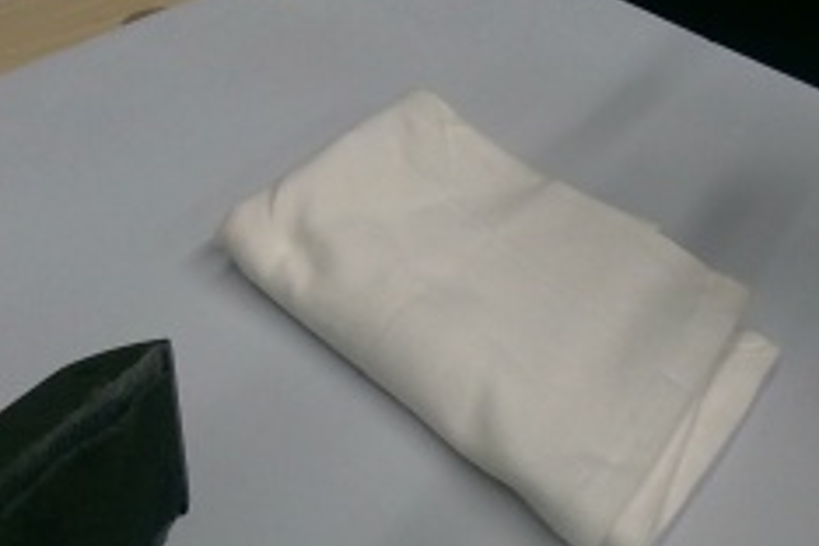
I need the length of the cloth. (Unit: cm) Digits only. 18.6
